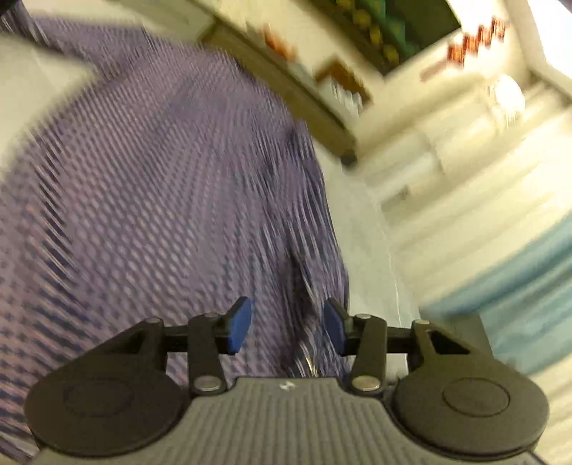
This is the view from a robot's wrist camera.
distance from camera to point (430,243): 1.70 metres
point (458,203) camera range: 1.61 metres
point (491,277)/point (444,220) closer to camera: point (491,277)
